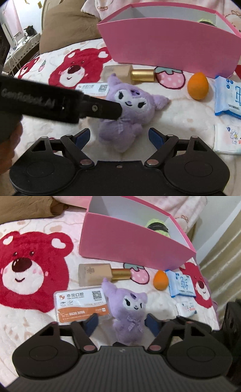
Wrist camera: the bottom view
I'm wondering how far pixel (187,248) is from the orange sponge @ (160,281). (Unit: millimetres) A rough figure will do. Return JSON.

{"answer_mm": 115}

The orange sponge @ (160,281) or the bear-print blanket @ (27,313): which one is farther away from the camera? Return JSON.

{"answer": "orange sponge"}

Guess how far pixel (183,229) is from the lens. (Unit: millimetres) A rough figure will do. Return JSON.

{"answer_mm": 362}

What depth does the camera see the pink box @ (129,241) at (millimetres)? A rough figure will do. Return JSON.

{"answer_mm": 195}

I want to know how far pixel (129,323) is from the camera. (Unit: millimetres) A rough figure will do. Return JSON.

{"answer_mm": 159}

please estimate depth for pixel (186,227)
(Unit: millimetres) A rough figure will do. Return JSON.

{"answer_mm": 352}

Quick one: depth of the foundation bottle @ (96,274) (millimetres)? A rough figure will do. Return JSON.

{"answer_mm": 200}

Tell me the distance from the camera to pixel (193,314). (Unit: millimetres) A rough figure will do. Return JSON.

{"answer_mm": 294}

